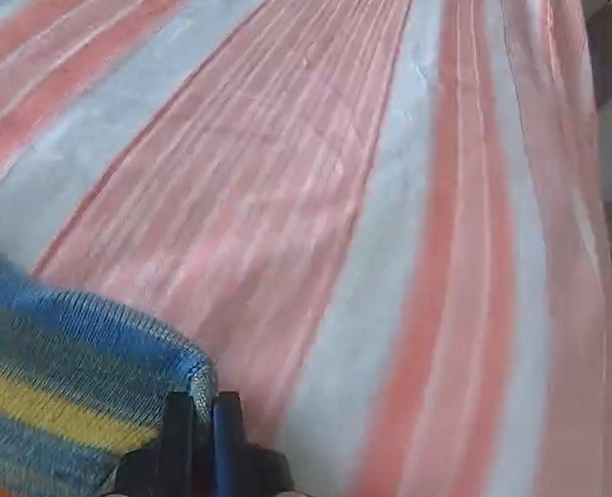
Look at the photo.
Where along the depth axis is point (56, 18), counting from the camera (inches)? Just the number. 7
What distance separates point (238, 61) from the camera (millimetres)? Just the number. 213
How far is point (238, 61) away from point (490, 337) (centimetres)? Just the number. 16
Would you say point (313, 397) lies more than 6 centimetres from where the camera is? yes
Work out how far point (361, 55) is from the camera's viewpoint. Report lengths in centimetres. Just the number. 26
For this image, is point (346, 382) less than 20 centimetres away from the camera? yes
